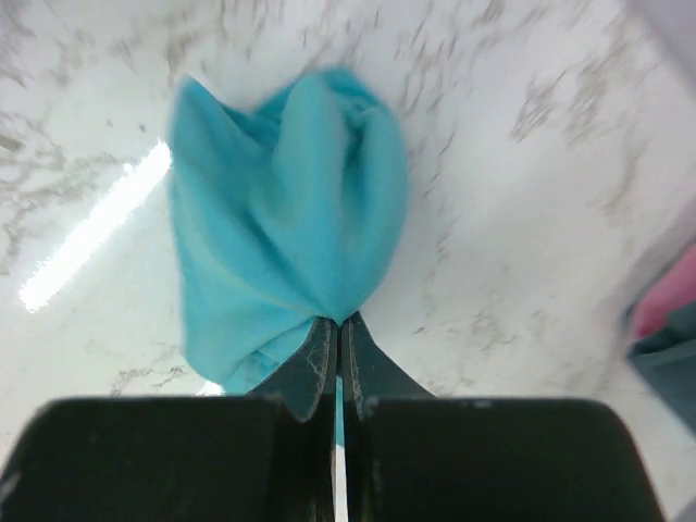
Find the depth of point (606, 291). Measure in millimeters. It's 359 mm away.
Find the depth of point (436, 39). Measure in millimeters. It's 319 mm away.
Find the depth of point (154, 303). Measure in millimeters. It's 317 mm away.
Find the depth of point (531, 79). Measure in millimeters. It's 330 mm away.
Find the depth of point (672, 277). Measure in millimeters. It's 338 mm away.
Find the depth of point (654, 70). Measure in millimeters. It's 341 mm away.
